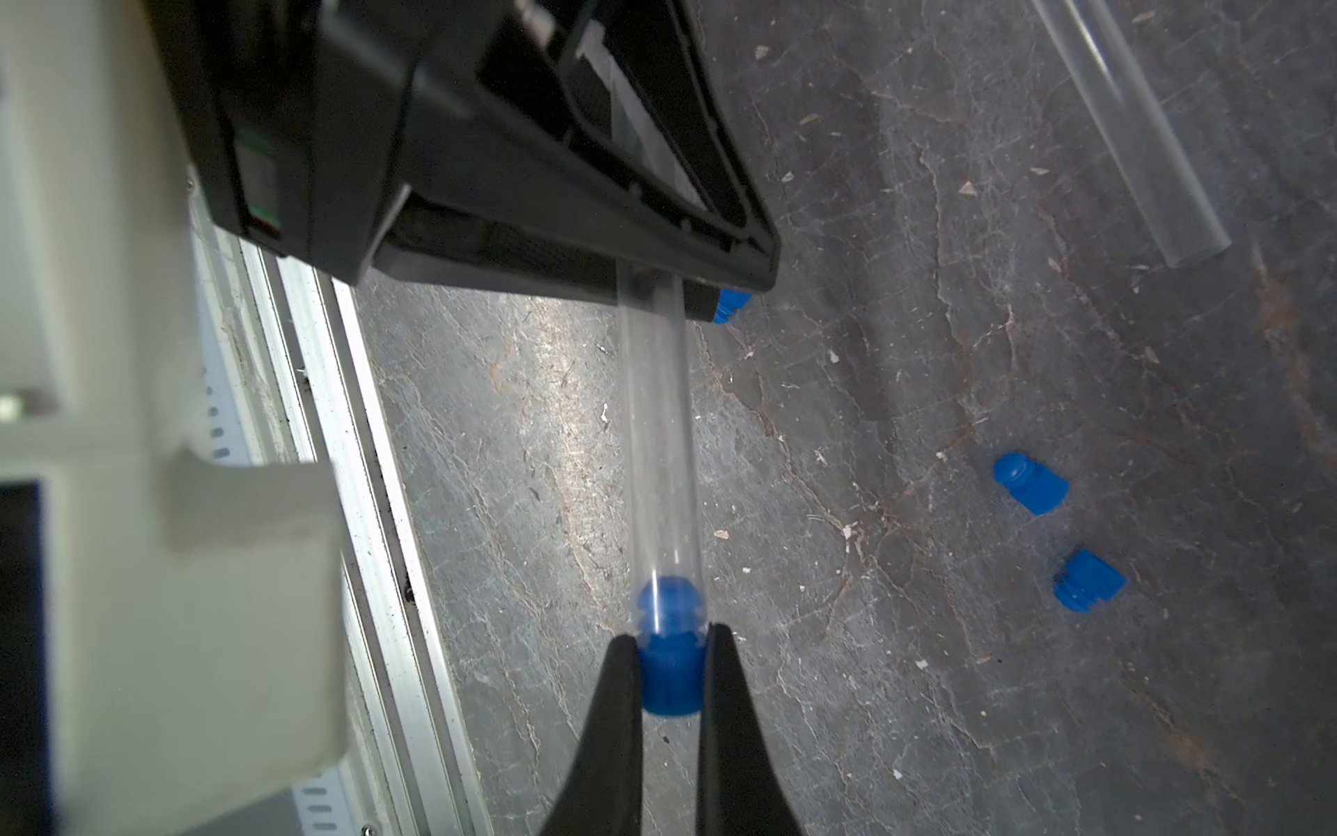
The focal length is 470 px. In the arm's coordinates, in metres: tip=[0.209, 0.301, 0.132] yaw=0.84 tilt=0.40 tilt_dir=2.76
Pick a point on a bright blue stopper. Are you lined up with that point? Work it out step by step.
Bright blue stopper: pixel (672, 680)
Spot straight below the gripper: (661, 672)
Offset right in the picture ~ 0.004 m
Offset up in the picture ~ 0.005 m
Picture right, in the arm's axes = (cos(yaw), sin(yaw)) = (cos(0.84), sin(0.84)) = (0.667, 0.745)
Picture up, in the arm's axes = (-sin(yaw), cos(yaw)) = (-0.745, 0.667)
Move = offset right * picture right + offset up * picture up = 0.004 * (0.667, 0.745) + 0.005 * (-0.745, 0.667) = (-0.001, 0.006) m
Goal = tip + move = (0.209, 0.301) + (-0.001, 0.006) = (0.208, 0.307) m
Distance to move = sqrt((-0.001)**2 + 0.006**2) = 0.006 m
Lined up (within 0.02 m)? 0.006 < 0.02, so yes
